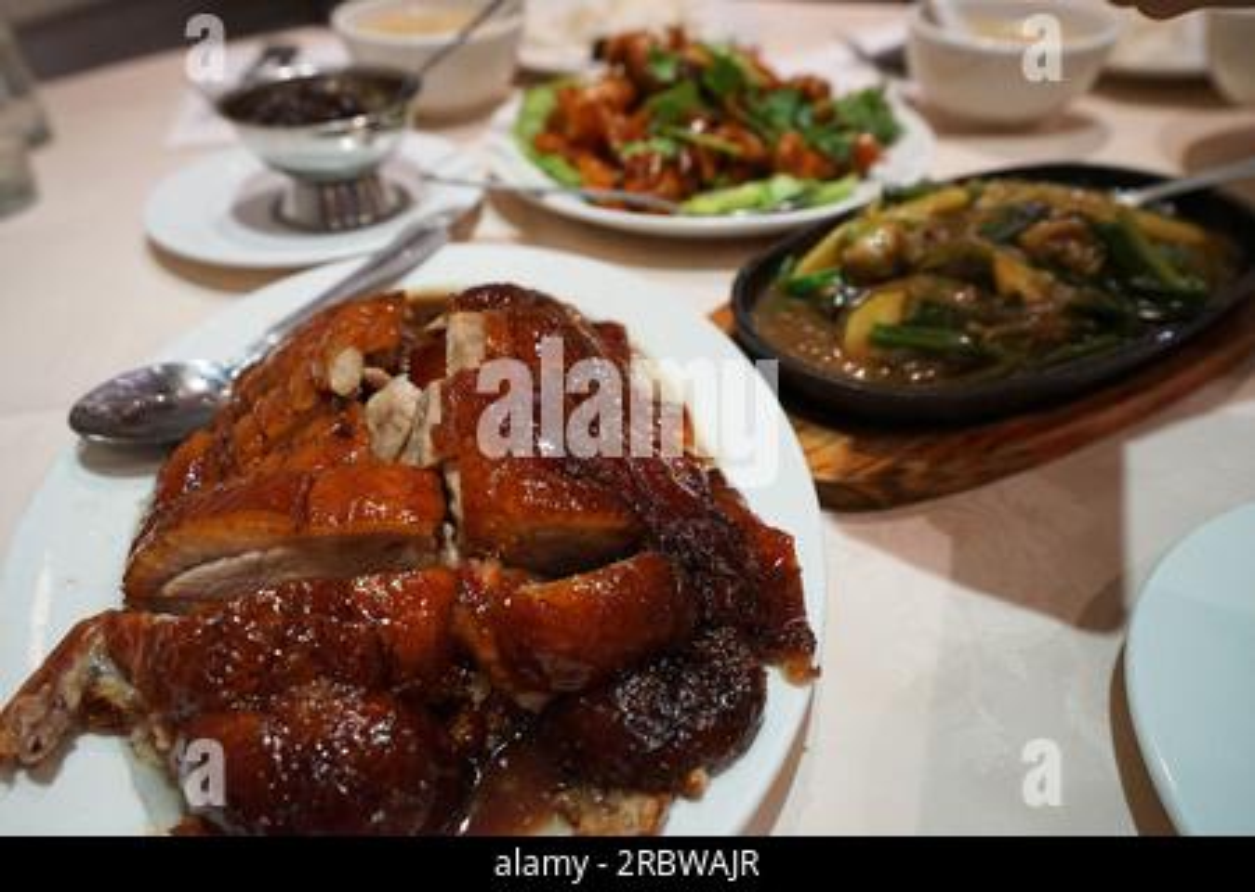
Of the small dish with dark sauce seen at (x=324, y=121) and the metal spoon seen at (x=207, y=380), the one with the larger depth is the small dish with dark sauce.
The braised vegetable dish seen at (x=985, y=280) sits 55 cm from the camera.
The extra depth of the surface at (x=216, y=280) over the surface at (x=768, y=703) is 24 cm.
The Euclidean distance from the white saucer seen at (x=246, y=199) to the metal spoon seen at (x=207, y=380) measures 19 cm.
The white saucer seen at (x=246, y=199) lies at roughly 67 cm from the camera.
